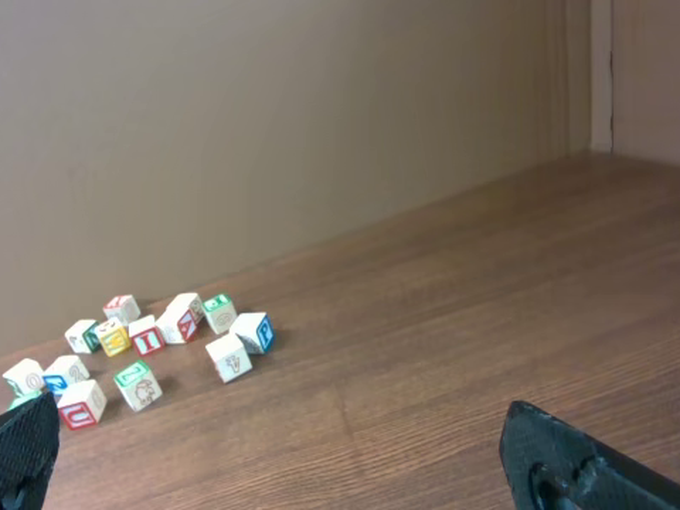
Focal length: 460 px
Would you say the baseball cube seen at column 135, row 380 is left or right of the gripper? left
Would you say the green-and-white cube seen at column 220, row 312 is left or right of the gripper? left
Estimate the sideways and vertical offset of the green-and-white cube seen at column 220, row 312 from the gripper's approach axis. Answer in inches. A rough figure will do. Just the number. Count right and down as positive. [-3, 8]
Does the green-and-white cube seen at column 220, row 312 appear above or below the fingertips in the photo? above
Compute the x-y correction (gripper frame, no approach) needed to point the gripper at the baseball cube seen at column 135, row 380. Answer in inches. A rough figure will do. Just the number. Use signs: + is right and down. [-5, 8]
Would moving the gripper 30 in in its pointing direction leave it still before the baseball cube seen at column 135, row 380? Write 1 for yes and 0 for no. 0
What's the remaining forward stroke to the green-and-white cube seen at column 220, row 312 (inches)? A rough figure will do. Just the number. 14
